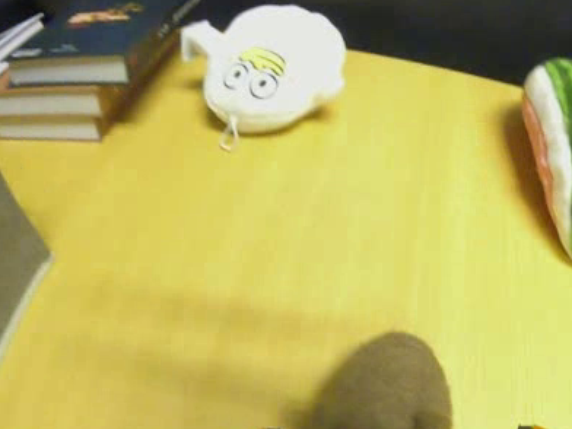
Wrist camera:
What's the depth of the surface at <343, 377> in this frame? Tell me briefly. -> Its depth is about 28.3 cm.
Is the wooden worktop at <279, 257> less than 30 cm from the camera? Return a boolean. -> False
Is it the case that the surface at <477, 184> lies farther from the camera than the surface at <277, 307>? Return a boolean. -> True
Please determine whether the surface at <127, 24> is closer to the camera than the surface at <565, 253>. Return a boolean. -> False
So how far is the surface at <277, 307> from the wooden worktop at <279, 257>? Tell me briefly. -> 5.6 cm
For this image, determine the depth of the surface at <393, 304>. Tell me briefly. -> Roughly 37.9 cm from the viewpoint.
